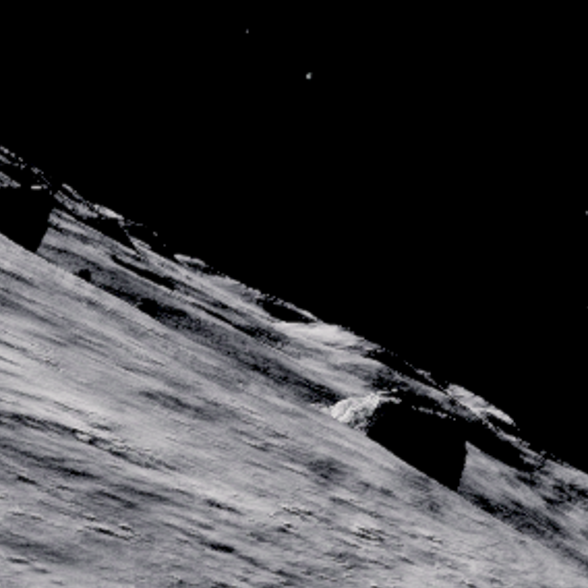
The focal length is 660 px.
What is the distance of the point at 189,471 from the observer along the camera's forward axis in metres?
19.5

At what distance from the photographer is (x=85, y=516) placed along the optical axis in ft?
42.0

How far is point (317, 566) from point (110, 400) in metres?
10.2

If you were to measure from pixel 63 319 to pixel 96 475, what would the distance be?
69.4 ft

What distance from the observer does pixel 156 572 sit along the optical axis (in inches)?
464

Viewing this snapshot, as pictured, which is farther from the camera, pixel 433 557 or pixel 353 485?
pixel 353 485

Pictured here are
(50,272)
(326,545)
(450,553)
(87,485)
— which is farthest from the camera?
(50,272)

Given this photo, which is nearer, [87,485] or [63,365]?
[87,485]

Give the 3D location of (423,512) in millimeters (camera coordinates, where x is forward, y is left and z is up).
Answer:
(32993, -6824, -11359)

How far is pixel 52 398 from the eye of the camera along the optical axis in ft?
66.1

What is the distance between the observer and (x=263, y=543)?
16.2 metres

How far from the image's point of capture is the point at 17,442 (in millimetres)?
15092

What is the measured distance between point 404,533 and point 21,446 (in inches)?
643

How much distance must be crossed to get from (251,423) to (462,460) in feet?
113

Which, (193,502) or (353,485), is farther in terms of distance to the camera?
(353,485)

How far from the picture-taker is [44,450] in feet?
50.4

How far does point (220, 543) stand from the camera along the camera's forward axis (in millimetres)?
14768

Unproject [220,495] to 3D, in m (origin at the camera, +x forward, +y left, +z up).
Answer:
(18.50, 1.82, -5.58)

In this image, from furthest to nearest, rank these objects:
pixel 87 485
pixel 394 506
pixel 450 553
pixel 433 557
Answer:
pixel 394 506 > pixel 450 553 > pixel 433 557 > pixel 87 485

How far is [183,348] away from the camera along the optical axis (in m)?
48.2

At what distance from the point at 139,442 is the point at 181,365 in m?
20.6

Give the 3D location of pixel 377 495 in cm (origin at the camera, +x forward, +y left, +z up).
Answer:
(3143, -425, -988)

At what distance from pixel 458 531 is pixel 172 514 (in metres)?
22.0
